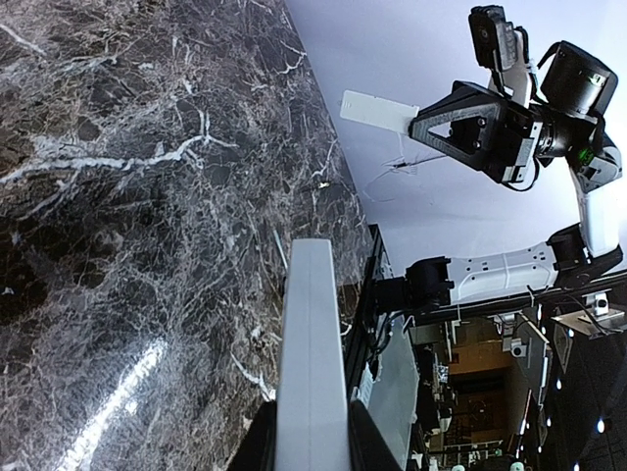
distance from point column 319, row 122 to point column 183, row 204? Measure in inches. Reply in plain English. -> Taking depth into account, point column 319, row 122 and point column 183, row 204 are 14.8 inches apart.
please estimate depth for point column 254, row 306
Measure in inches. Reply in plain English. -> Seen from the camera, point column 254, row 306 lies at a depth of 11.3 inches.
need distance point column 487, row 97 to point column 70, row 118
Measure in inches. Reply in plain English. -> The estimated distance from point column 70, row 118 to point column 487, row 97 is 11.9 inches.
